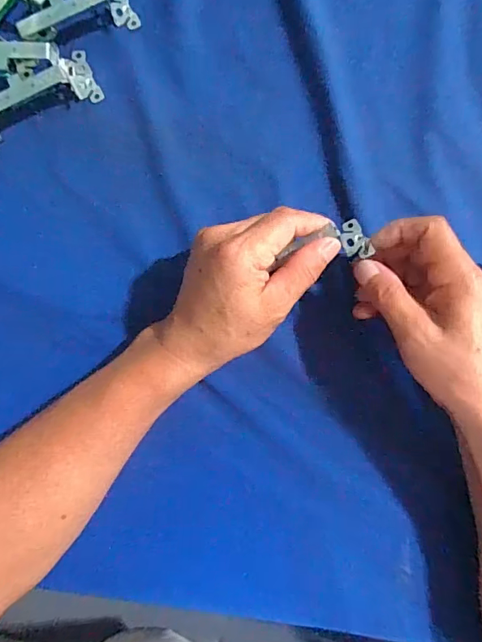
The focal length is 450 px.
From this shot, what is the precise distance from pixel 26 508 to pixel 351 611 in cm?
25.7

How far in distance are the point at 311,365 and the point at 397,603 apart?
0.19m

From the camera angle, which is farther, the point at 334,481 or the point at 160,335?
the point at 334,481

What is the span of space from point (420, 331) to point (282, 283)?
93 millimetres

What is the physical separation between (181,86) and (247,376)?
0.782ft

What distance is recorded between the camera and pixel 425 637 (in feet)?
1.13

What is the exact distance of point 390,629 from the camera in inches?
13.76

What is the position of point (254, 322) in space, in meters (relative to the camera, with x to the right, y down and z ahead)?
(0.009, 0.001, 0.285)

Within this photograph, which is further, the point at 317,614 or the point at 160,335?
the point at 317,614

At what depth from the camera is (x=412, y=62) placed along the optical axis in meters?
0.35

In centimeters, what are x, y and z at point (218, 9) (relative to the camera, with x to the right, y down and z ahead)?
(-1.8, -25.1, 35.1)

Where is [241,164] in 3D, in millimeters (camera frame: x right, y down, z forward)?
(1, -126, 354)

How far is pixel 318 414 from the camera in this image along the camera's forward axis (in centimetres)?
35.1

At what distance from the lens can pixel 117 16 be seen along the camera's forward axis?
0.35 meters

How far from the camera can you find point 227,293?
271 mm

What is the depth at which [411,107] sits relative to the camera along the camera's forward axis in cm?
35.4

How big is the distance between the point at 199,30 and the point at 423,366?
0.31 metres

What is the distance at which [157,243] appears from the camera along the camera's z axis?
351 millimetres

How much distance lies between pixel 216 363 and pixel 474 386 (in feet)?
0.53

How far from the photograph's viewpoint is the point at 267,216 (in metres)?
0.28

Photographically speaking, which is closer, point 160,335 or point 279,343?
point 160,335
